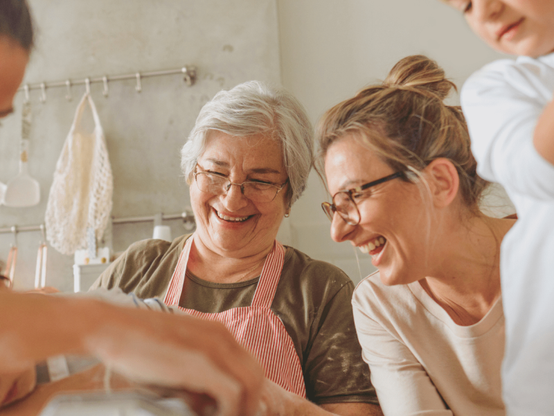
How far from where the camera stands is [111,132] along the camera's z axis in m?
2.84

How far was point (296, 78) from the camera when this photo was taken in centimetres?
276

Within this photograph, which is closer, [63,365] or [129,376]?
[129,376]

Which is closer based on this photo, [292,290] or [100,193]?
[292,290]

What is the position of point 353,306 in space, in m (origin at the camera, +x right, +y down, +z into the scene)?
(0.16, 0.21, 1.36)

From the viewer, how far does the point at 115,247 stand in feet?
9.11

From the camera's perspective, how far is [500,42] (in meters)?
0.88

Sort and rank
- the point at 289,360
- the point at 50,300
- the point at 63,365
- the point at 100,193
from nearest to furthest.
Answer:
1. the point at 50,300
2. the point at 63,365
3. the point at 289,360
4. the point at 100,193

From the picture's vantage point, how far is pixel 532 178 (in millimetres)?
653

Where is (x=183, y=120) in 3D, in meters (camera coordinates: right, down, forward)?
(-0.43, -0.40, 2.81)

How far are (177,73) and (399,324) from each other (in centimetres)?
191

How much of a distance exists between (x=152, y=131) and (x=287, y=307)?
1594 mm

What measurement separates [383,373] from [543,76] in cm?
66

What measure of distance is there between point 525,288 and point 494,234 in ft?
1.69

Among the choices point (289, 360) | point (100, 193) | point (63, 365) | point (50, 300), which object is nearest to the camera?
point (50, 300)

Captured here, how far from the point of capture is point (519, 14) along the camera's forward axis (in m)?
0.83

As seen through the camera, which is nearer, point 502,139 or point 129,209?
point 502,139

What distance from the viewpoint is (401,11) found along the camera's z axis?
2703 millimetres

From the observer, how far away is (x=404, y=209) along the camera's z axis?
122 centimetres

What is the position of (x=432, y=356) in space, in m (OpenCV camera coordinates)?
(0.30, 0.29, 1.23)

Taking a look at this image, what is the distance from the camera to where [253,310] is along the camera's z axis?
1463 millimetres

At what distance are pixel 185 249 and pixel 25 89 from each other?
1.69 m

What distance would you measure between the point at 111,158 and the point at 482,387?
207 cm
